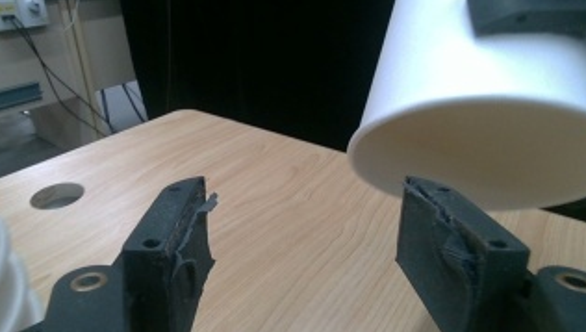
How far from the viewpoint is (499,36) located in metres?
0.125

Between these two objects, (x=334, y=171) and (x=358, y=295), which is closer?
(x=358, y=295)

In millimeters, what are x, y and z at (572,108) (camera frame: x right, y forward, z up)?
(74, 113, 15)

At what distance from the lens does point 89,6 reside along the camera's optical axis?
1365mm

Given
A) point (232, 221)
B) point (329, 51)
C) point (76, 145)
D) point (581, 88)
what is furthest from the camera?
point (76, 145)

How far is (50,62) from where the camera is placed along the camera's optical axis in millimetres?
1325

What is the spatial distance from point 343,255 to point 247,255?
0.249ft

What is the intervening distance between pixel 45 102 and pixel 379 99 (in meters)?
1.528

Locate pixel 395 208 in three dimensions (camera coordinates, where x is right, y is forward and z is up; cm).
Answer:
(9.4, 37.8, -4.0)

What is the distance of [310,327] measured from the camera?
254mm

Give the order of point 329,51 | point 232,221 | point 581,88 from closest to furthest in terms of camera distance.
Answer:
point 581,88 < point 232,221 < point 329,51

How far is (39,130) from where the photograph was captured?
182.7 centimetres

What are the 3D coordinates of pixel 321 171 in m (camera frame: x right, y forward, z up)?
(0.030, 0.438, -0.006)

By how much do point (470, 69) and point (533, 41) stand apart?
2.0 cm

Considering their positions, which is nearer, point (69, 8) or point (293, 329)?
point (293, 329)

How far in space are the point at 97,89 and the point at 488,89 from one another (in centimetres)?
160.8

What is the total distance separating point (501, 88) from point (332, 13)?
1.099 m

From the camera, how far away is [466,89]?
118 millimetres

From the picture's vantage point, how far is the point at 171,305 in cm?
7.1

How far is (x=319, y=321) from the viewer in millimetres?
258

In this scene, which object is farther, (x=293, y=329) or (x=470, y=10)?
(x=293, y=329)

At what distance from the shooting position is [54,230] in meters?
0.329
